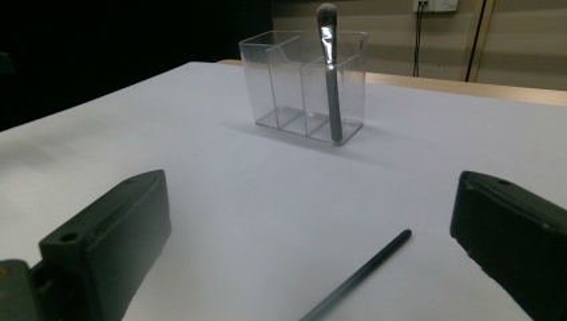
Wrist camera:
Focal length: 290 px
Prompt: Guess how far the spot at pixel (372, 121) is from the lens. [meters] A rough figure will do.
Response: 0.34m

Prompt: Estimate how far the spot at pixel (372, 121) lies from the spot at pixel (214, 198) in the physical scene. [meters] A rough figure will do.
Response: 0.20m

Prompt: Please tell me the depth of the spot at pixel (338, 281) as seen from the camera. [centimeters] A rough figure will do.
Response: 18cm

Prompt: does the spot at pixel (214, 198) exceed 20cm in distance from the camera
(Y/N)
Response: Y

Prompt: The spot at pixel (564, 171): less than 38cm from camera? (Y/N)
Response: Y

